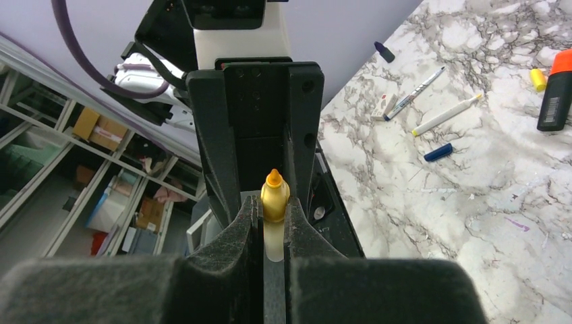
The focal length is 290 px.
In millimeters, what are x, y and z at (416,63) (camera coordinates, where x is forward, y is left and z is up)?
(588, -260, 202)

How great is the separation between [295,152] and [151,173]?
2.605m

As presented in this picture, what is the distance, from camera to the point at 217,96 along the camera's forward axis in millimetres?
167

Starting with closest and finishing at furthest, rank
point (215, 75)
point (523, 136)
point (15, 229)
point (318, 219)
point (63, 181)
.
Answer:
point (215, 75) → point (523, 136) → point (318, 219) → point (15, 229) → point (63, 181)

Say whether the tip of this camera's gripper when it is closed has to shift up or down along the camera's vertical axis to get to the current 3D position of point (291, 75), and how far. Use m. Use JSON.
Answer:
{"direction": "up", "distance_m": 0.070}

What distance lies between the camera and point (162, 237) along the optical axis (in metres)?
2.311

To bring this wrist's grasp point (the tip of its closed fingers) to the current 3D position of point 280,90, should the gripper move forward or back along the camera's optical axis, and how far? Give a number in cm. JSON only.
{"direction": "forward", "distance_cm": 3.6}

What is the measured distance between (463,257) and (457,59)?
343 mm

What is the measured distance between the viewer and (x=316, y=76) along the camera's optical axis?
173mm

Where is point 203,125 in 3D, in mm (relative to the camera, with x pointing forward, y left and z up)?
(171, 49, 22)

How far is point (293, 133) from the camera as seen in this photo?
7.05 inches

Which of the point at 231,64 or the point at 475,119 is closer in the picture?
the point at 231,64

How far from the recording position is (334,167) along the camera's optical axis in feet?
2.100

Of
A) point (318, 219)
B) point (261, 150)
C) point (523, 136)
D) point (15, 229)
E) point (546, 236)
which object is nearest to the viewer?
point (261, 150)

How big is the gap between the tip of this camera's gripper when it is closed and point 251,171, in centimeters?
7.3

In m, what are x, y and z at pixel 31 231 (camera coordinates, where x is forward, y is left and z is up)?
(1.901, 1.684, -0.442)

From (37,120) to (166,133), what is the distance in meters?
2.138

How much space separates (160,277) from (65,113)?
2636 mm

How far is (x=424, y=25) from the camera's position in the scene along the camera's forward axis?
2.066 ft

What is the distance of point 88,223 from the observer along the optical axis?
87.56 inches

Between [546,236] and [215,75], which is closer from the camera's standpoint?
[215,75]

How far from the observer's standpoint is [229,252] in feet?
0.250

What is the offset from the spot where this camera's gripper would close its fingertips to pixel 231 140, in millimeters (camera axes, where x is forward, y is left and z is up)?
(26, 29, 33)

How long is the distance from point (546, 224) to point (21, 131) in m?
2.896

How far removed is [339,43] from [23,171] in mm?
2359

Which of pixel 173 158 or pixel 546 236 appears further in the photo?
pixel 173 158

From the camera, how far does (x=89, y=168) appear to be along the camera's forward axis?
2392 millimetres
